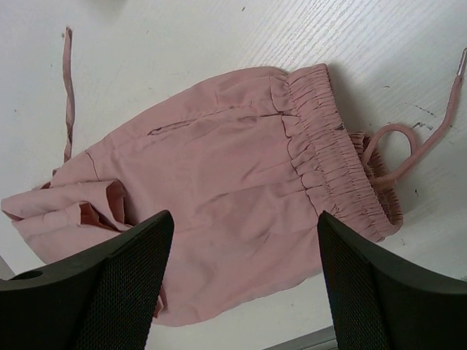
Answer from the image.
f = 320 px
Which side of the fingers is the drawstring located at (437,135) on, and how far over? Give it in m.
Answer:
Right: 0.140 meters
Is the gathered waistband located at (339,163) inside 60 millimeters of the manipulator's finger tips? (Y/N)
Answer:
N
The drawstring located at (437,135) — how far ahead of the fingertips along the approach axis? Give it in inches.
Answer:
3.7 inches
